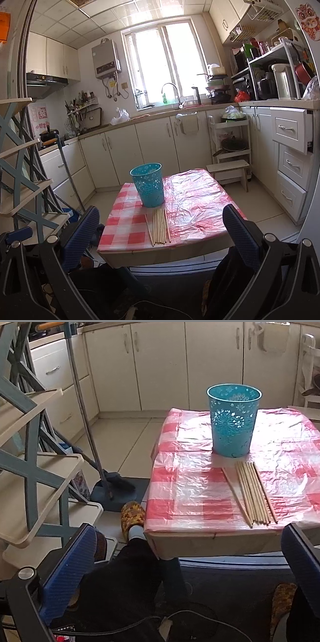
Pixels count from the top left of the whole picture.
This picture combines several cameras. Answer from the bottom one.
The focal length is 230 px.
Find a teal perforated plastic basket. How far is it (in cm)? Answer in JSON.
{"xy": [234, 420], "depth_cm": 51.0}
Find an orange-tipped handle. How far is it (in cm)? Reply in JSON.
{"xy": [84, 412], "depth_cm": 71.7}
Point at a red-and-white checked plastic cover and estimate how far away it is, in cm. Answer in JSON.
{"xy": [312, 476], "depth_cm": 49.7}
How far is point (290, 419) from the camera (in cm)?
73.1
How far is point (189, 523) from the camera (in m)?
0.408
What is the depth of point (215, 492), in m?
0.478
